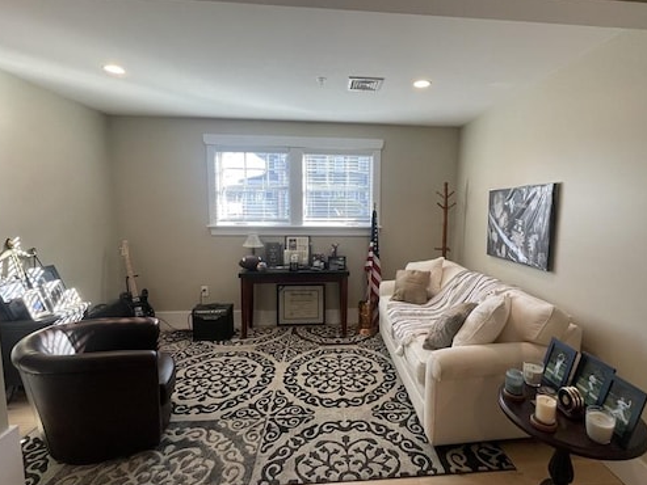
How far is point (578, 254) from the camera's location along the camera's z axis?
2.16m

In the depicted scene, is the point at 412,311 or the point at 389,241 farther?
the point at 389,241

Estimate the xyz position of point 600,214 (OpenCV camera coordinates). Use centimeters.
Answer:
(167, -17, 197)

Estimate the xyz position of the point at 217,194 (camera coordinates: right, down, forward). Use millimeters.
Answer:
(-1241, -568, 4405)

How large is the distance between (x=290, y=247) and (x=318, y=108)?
1618 millimetres

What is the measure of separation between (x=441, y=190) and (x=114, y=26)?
3519 millimetres

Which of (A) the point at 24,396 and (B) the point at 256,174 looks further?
(B) the point at 256,174

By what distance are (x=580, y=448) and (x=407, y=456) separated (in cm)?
105

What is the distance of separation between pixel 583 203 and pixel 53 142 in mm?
4343

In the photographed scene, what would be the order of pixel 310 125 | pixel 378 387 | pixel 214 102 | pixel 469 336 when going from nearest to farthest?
pixel 469 336 < pixel 378 387 < pixel 214 102 < pixel 310 125

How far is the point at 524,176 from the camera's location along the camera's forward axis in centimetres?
280

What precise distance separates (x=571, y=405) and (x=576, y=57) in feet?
7.08

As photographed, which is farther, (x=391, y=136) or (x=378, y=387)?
(x=391, y=136)

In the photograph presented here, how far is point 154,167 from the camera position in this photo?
4322 mm

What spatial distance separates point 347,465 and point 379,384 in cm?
93

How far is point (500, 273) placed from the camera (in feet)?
10.4

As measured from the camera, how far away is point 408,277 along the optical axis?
3.65 meters

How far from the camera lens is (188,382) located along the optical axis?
9.99 feet

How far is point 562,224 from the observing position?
230 centimetres

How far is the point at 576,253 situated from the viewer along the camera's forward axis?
2.17 metres

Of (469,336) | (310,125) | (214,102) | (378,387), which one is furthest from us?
(310,125)

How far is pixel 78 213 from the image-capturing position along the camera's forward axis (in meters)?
3.80

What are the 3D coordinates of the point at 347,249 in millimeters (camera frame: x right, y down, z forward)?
(320, 95, 4431)
